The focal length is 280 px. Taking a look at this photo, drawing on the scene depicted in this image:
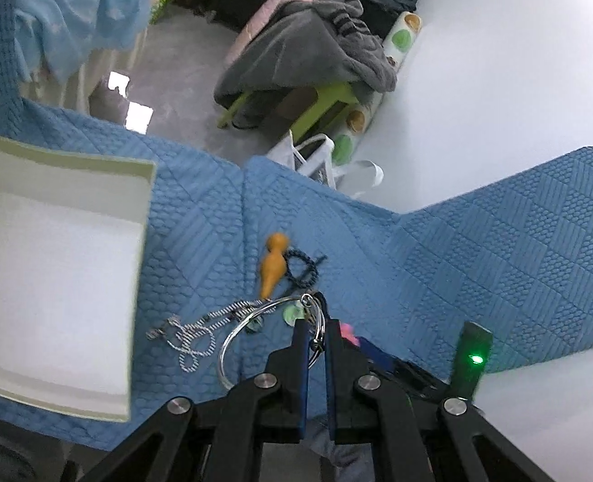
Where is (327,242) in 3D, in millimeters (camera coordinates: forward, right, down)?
(428, 48, 2)

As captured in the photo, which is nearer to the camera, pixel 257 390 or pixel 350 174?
pixel 257 390

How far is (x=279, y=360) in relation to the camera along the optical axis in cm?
9.0

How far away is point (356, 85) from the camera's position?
635 millimetres

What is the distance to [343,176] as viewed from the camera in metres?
0.72

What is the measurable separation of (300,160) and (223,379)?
0.48m

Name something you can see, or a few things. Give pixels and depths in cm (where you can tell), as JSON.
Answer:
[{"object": "open pale-green box", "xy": [46, 274]}, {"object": "silver bangle", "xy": [246, 333]}, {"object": "blue quilted cloth", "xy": [500, 274], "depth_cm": 39.2}]

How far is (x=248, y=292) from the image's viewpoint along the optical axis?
30.5 cm

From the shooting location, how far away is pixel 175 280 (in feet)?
0.89

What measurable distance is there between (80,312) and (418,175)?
2.481ft

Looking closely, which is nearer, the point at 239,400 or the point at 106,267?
the point at 239,400

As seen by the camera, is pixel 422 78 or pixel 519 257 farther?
pixel 422 78

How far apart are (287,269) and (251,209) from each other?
89mm

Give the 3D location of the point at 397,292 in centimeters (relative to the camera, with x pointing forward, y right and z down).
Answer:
(50.1, 19.3, 9.8)

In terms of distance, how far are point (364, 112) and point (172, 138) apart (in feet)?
2.08

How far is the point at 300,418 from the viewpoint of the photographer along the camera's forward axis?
6.6 centimetres

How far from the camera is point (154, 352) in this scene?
229mm

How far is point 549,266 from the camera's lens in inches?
12.72
